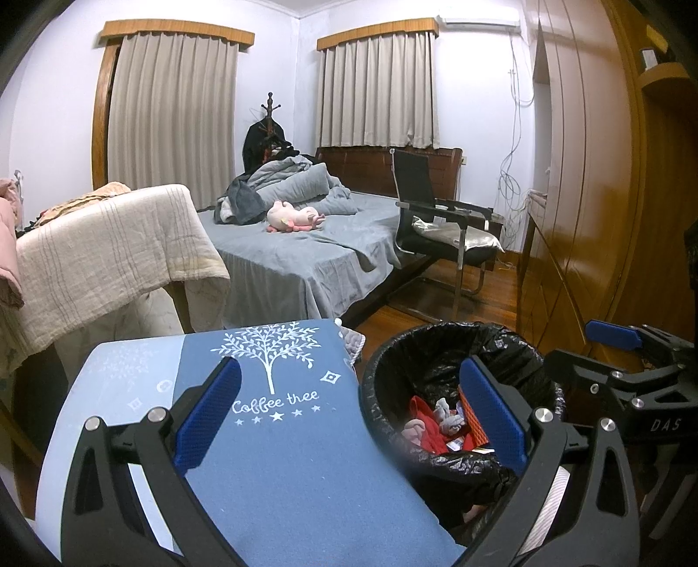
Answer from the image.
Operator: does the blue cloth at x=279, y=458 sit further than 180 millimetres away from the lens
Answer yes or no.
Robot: yes
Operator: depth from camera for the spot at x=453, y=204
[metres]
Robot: 1.635 metres
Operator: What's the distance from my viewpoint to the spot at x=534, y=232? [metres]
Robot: 1.539 metres
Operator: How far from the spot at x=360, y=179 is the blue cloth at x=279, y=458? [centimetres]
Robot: 299.8 centimetres
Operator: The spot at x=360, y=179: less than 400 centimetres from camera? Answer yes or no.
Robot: yes
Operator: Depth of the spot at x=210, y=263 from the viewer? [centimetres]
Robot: 66.9 centimetres
